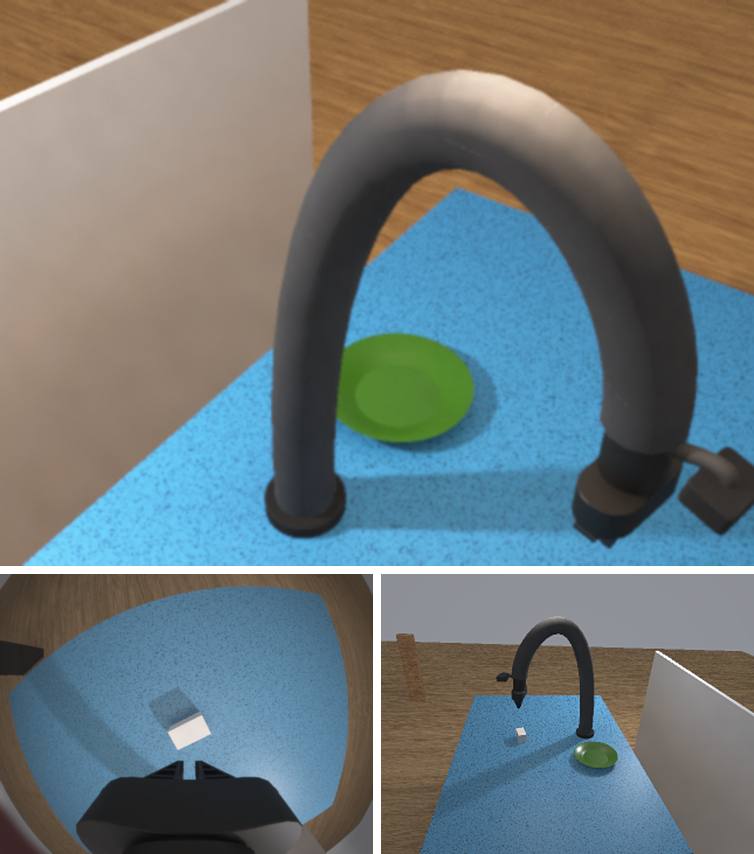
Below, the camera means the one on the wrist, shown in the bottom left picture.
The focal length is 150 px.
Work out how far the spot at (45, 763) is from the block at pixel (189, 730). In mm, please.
That's roughly 483 millimetres.

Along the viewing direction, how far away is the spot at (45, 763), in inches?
12.6 inches or so.

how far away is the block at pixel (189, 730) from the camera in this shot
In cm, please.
Depth: 25.0 centimetres.

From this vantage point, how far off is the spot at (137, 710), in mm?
Its depth is about 288 millimetres.

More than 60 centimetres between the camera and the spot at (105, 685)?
no

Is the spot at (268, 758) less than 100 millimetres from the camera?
no

